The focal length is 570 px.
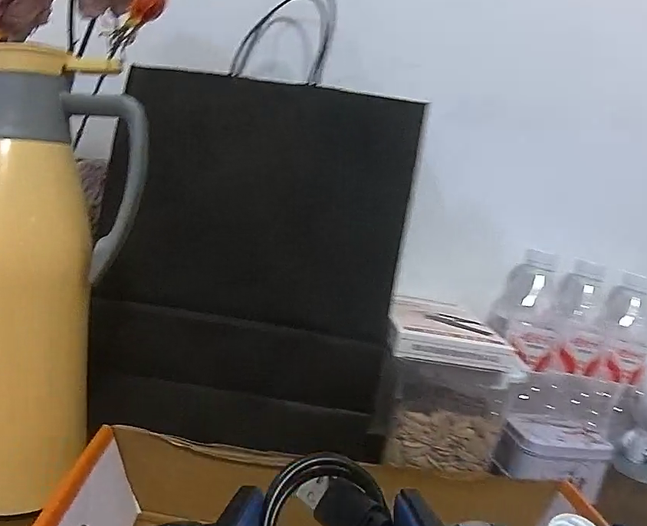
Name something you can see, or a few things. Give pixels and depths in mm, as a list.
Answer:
- yellow thermos jug (2, 324): 312 mm
- black paper bag (257, 262): 463 mm
- open cardboard box (212, 484): 355 mm

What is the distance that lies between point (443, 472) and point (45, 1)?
17.60 inches

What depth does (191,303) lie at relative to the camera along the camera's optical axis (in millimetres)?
465

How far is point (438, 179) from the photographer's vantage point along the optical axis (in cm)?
57.3

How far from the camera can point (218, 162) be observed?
458 mm

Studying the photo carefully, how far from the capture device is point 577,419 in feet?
1.834

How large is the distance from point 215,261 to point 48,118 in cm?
18.4

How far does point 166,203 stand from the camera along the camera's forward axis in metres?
0.459

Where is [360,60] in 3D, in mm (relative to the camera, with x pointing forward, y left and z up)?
(553, -36, 206)

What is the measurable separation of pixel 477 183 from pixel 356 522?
1.618ft

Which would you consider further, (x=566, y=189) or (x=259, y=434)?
(x=566, y=189)

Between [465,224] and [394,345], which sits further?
[465,224]

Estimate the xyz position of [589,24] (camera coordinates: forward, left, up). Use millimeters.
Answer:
(557, -293, 280)

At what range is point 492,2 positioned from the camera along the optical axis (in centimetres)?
55.0

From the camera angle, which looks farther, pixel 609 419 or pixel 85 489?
pixel 609 419

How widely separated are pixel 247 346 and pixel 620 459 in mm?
463

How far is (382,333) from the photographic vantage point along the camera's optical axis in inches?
18.27

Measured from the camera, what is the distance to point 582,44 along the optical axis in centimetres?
56.0
